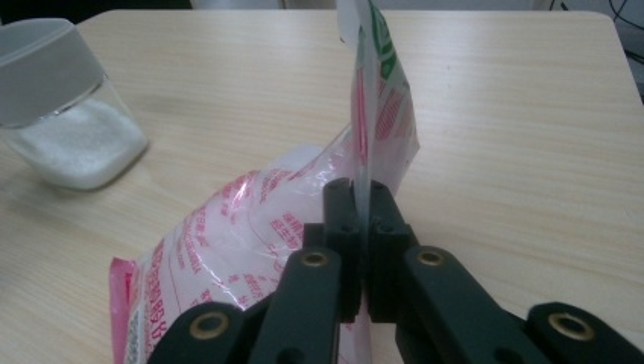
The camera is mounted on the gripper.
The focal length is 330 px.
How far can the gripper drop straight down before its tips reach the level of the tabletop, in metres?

0.080

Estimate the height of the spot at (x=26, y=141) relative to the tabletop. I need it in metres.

0.052

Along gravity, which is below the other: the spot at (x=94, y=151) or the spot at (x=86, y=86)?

spot at (x=94, y=151)

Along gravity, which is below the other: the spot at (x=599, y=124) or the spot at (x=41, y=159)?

spot at (x=599, y=124)

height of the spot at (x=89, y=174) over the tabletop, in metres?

0.015

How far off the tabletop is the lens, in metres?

0.165

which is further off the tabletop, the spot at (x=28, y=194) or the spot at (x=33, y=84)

spot at (x=33, y=84)

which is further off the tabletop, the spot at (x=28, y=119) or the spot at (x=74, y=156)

spot at (x=28, y=119)

